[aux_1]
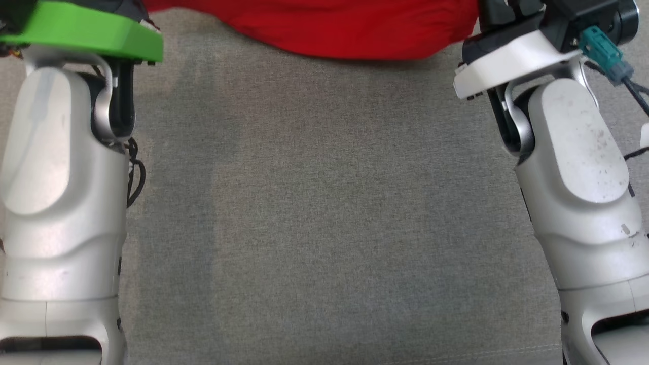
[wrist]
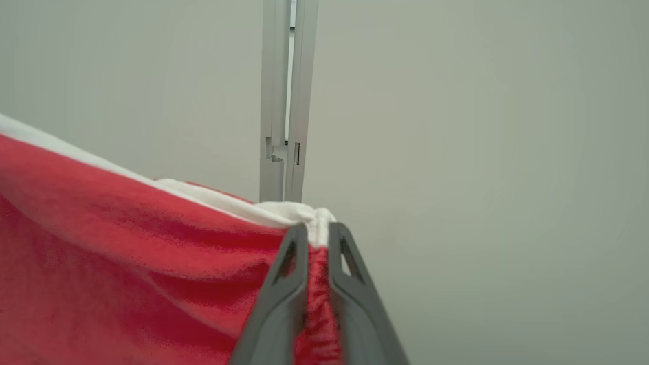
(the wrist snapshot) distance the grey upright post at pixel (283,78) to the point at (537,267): 17.9 in
